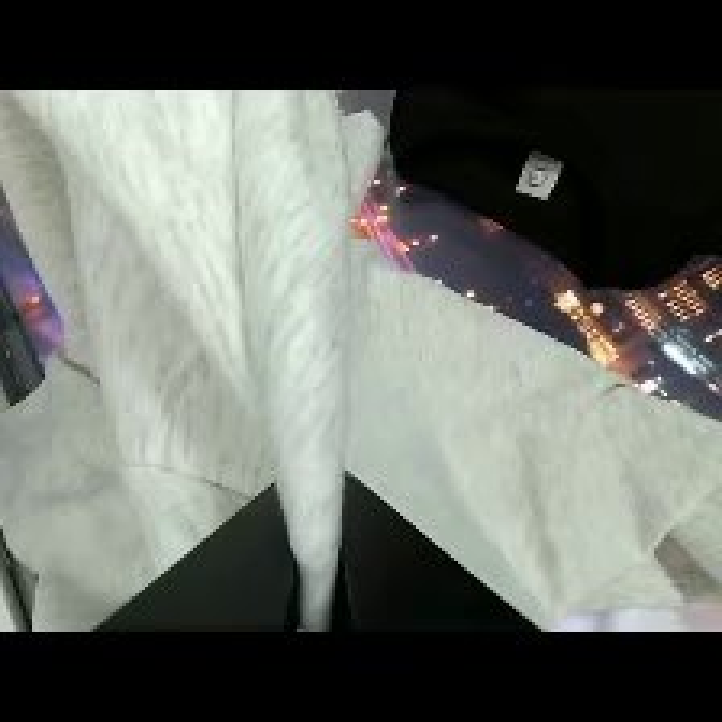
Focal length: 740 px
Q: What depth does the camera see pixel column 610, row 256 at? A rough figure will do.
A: About 51 centimetres
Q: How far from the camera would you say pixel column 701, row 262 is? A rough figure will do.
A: About 51 centimetres
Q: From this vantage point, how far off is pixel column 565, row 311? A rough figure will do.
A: About 51 centimetres
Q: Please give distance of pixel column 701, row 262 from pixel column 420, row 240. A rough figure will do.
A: About 19 centimetres
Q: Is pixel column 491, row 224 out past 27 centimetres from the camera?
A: Yes
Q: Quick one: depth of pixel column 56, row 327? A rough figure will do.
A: About 59 centimetres
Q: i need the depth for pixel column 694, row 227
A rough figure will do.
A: About 50 centimetres
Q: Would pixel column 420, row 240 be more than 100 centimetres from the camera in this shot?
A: No
